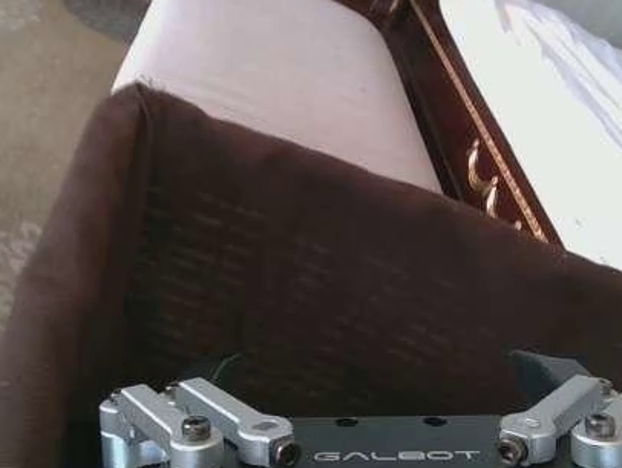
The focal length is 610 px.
From the look of it, pixel (268, 158) is 289 millimeters from the camera.
The distance from pixel (388, 407) to pixel (402, 9) is 1211 millimeters.
The actual distance between pixel (268, 158) and pixel (16, 246) is close to 905 millimeters.
Measured from the camera, pixel (402, 9) is 1405 millimeters away.
The distance from the camera to pixel (504, 313) is 353 millimeters.
